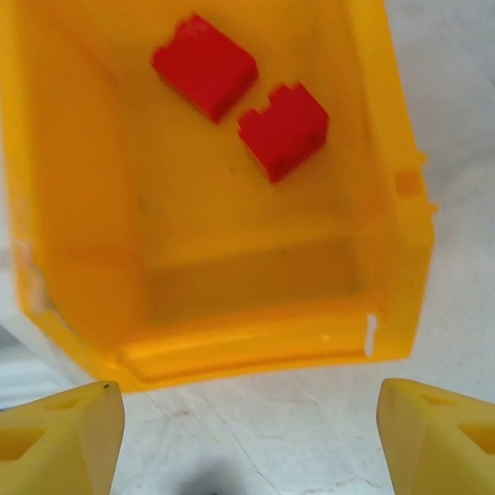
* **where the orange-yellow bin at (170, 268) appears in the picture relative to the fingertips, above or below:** Above
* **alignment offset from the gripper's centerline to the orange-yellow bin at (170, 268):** Left: 4 centimeters, down: 2 centimeters
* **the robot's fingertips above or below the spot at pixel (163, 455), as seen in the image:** Above
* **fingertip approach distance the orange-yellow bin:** 10 centimeters
